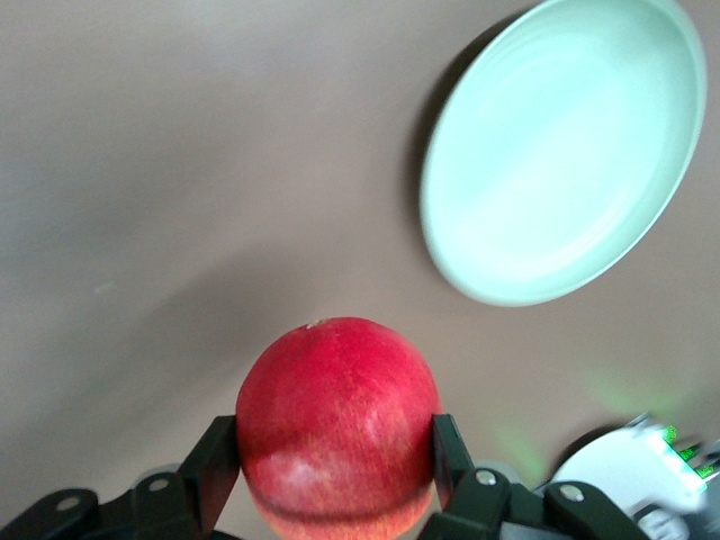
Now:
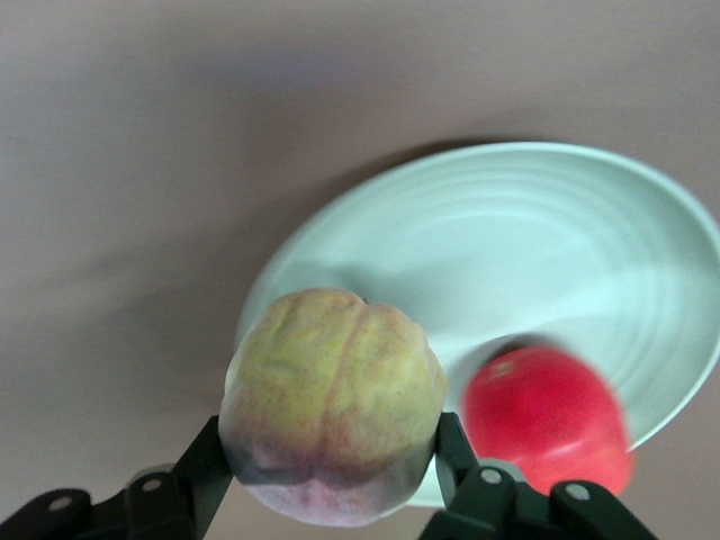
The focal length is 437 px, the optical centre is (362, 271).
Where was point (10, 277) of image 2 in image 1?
[249, 194]
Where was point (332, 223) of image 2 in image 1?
[467, 81]
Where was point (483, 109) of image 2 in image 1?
out of view
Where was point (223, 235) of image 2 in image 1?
[392, 116]
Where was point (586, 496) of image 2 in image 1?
on the gripper
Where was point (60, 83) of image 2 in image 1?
[290, 27]
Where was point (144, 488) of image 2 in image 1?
on the gripper
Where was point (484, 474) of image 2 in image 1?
on the gripper
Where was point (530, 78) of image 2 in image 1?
out of view
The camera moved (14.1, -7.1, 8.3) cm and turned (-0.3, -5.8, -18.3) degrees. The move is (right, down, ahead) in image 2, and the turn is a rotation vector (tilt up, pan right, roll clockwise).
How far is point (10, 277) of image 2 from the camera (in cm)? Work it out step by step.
In image 1: (249, 194)
Lens distortion: small
Without the rotation = (249, 194) rotated by (0.3, 5.8, 18.3) degrees = (324, 169)
Parallax in x = 324 - 10 = 314 px
Pixels from centre = 324 - 362 = -38 px
Depth = (focal length · move right - pixels from centre · move ahead) / parallax = (437 · 14.1 - (-38) · 8.3) / 314 = (6161.7 - (-315.4)) / 314 = 6477.1 / 314 = 20.6 cm
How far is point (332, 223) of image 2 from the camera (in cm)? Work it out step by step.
In image 1: (467, 81)
Lens distortion: small
Without the rotation = (467, 81) rotated by (0.3, 5.8, 18.3) degrees = (572, 123)
Parallax in x = 572 - 332 = 240 px
Pixels from centre = 572 - 362 = 210 px
Depth = (focal length · move right - pixels from centre · move ahead) / parallax = (437 · 14.1 - 210 · 8.3) / 240 = (6161.7 - 1743) / 240 = 4418.7 / 240 = 18.4 cm
